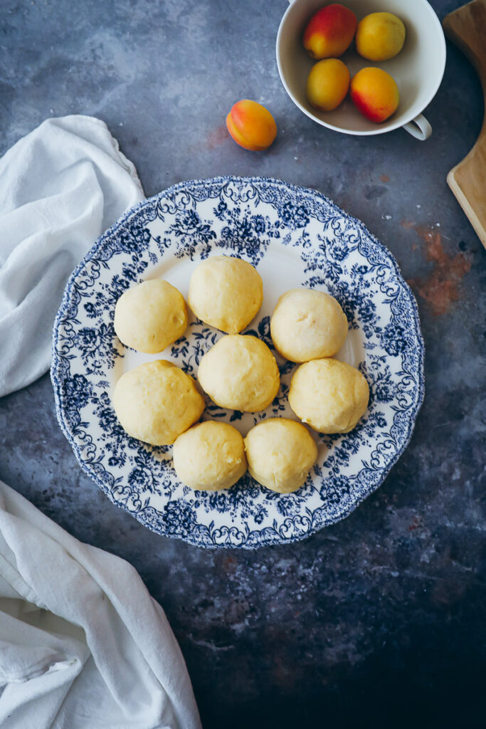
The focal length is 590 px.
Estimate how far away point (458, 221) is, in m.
0.477
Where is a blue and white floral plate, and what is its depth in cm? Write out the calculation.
Location: (282, 265)
Edge pixels: (130, 512), (337, 209)
Size in pixels = √((337 − 130)² + (512 − 209)²) = 367 px
Physical size ≈ 27.7 cm
Distance = focal length × physical size ÷ size in pixels = 590 × 27.7 ÷ 367 = 44.5 cm
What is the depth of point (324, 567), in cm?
47.5
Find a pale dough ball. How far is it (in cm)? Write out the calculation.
Location: (156, 402)
Edge pixels: (113, 397), (203, 407)
Size in pixels = √((203 − 113)² + (407 − 397)²) = 91 px
Physical size ≈ 6.5 cm
Distance = focal length × physical size ÷ size in pixels = 590 × 6.5 ÷ 91 = 42.1 cm
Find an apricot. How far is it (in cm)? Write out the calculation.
Location: (374, 93)
Edge pixels: (362, 68), (387, 118)
Size in pixels = √((387 − 362)² + (118 − 68)²) = 56 px
Physical size ≈ 4.1 cm
Distance = focal length × physical size ÷ size in pixels = 590 × 4.1 ÷ 56 = 43.2 cm
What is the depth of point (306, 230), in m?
0.450
